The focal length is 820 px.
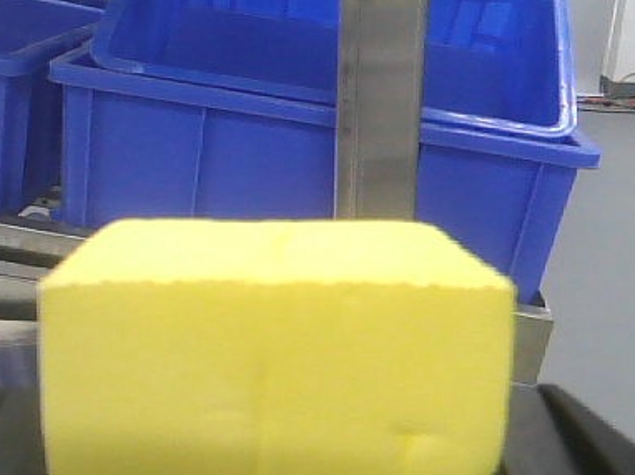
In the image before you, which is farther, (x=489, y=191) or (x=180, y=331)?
(x=489, y=191)

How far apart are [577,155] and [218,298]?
0.64 meters

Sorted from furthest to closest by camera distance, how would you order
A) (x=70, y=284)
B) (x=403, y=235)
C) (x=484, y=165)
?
(x=484, y=165) > (x=403, y=235) > (x=70, y=284)

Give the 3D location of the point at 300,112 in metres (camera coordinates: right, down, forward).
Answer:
(-0.015, -0.107, 0.694)

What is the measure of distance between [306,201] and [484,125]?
167 mm

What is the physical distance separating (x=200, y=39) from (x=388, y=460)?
0.90 m

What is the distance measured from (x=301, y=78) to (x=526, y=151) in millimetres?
325

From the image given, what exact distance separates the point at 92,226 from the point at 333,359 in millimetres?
695

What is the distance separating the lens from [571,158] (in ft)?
2.25

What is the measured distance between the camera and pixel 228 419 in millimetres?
91

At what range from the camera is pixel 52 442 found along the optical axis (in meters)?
0.09

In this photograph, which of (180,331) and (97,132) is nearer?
(180,331)

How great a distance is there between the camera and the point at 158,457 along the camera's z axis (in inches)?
3.53

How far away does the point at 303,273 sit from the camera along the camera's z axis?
0.09 m

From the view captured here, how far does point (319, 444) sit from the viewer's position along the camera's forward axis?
0.304 ft

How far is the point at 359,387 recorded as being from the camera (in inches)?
3.53

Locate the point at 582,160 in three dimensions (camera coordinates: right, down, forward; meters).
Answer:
(0.213, -0.063, 0.678)

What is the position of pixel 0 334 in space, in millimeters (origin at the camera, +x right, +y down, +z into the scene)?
(-258, 80, 662)

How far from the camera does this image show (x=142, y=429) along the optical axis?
88 millimetres

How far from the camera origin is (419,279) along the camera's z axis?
86 millimetres

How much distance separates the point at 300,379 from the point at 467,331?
0.061 ft

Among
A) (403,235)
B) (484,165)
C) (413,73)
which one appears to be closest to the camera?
(403,235)

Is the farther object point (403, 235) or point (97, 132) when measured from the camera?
point (97, 132)
